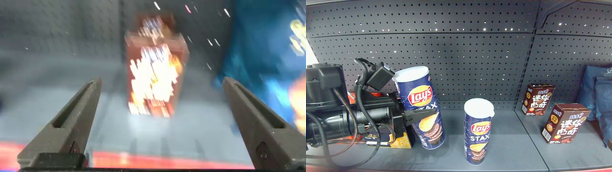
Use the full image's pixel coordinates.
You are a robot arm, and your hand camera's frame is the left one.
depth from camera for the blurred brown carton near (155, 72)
Depth: 10.2 inches.
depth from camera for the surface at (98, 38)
Depth: 17.5 inches.
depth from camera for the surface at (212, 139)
Depth: 11.5 inches.
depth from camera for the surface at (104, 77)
Depth: 16.5 inches.
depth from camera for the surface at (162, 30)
Depth: 15.0 inches.
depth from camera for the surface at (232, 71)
Depth: 15.7 inches.
